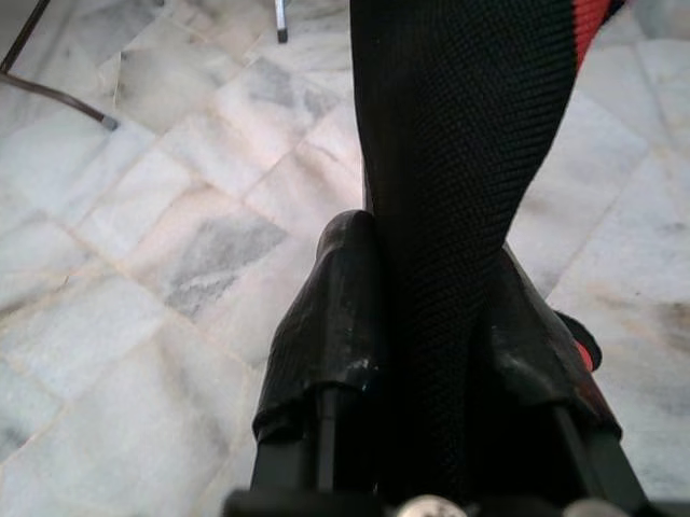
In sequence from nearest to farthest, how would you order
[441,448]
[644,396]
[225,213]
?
[441,448] < [644,396] < [225,213]

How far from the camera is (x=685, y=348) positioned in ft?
2.364

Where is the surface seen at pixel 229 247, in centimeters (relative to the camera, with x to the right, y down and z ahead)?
(-22.7, -1.8, 85.2)

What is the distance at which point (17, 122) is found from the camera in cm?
103.7

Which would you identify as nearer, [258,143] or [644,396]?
[644,396]

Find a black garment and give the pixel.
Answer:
(464, 162)

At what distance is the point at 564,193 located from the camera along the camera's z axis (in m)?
0.873

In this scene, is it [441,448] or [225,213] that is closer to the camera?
[441,448]

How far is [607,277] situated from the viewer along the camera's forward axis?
0.787 metres

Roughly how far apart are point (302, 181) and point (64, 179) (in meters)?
0.531

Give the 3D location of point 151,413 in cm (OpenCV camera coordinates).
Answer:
(-32.0, 26.0, 71.8)

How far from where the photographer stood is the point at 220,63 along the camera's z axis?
1096 millimetres

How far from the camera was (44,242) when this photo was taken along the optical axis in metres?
0.884

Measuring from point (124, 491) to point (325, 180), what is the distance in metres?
0.649

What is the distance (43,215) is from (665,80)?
1.415 m

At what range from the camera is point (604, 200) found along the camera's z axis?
86.1cm

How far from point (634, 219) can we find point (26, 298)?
1.187m

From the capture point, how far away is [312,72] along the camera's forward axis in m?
1.063
